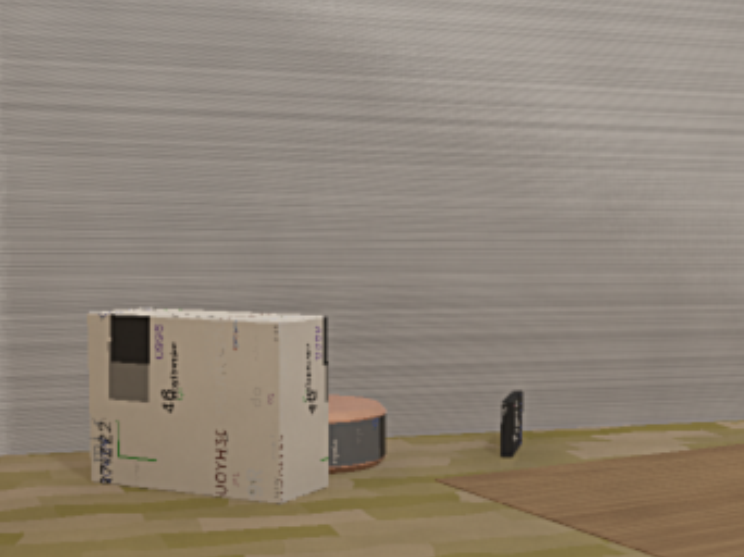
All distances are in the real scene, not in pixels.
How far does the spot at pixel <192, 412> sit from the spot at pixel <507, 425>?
20.2 centimetres
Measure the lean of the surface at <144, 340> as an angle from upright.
0°
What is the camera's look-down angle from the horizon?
3°
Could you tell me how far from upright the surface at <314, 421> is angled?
0°
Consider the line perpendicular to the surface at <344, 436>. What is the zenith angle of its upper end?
90°
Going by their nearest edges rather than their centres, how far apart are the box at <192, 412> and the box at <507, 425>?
13.2 centimetres
